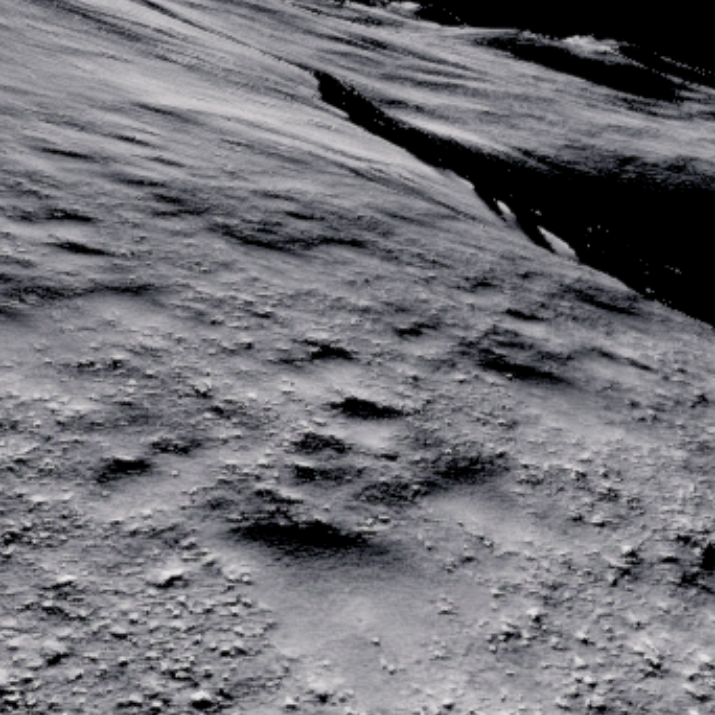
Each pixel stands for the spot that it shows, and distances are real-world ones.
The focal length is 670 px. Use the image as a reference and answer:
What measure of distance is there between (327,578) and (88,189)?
7762mm

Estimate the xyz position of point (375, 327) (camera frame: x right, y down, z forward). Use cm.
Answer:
(24, -34, 802)

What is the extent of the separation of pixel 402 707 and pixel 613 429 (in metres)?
4.47

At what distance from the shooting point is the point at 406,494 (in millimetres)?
5259

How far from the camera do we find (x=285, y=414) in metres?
5.90

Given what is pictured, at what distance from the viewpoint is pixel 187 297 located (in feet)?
24.8

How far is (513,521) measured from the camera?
5235 mm

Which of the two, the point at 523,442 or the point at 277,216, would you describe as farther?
the point at 277,216

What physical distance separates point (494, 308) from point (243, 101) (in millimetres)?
13674

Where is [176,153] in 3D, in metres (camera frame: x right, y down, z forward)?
(-3.32, -3.76, 13.00)

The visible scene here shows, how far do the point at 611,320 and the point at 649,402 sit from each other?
9.42 ft

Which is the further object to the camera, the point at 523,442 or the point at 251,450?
the point at 523,442

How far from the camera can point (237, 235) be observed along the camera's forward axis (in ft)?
32.0

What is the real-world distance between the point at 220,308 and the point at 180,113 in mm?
10519

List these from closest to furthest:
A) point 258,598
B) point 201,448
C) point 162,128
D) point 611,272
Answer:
1. point 258,598
2. point 201,448
3. point 162,128
4. point 611,272

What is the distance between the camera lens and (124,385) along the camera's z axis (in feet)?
18.9

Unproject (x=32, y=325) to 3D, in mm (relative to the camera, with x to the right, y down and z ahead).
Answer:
(-2923, -271, 6304)

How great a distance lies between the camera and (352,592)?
13.8 feet

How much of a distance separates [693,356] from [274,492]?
7676 mm

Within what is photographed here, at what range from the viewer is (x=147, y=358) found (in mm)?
6229

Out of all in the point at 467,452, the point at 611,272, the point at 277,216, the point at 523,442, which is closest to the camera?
the point at 467,452

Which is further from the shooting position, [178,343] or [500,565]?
[178,343]

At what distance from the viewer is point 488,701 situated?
12.1 feet
